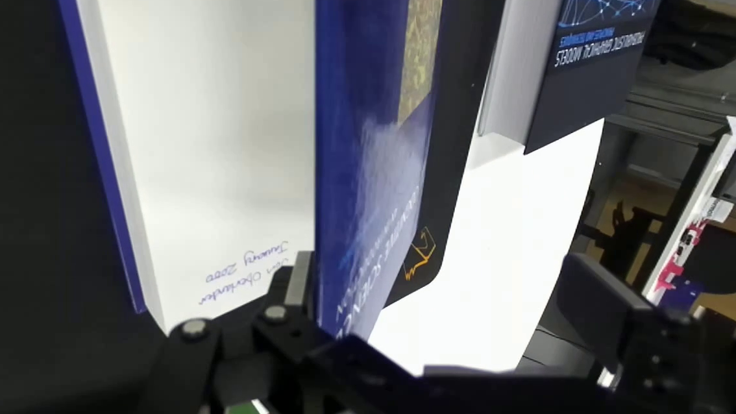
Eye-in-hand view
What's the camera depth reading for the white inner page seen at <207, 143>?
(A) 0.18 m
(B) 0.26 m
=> A
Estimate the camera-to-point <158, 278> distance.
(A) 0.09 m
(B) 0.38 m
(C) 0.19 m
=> C
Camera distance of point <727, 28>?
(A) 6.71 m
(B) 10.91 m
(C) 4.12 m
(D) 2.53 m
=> D
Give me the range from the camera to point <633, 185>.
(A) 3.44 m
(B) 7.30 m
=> A
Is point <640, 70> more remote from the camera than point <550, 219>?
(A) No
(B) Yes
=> B
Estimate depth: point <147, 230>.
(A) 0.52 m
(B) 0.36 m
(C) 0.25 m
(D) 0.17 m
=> D
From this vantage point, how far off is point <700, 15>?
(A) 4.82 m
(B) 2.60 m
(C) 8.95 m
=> B
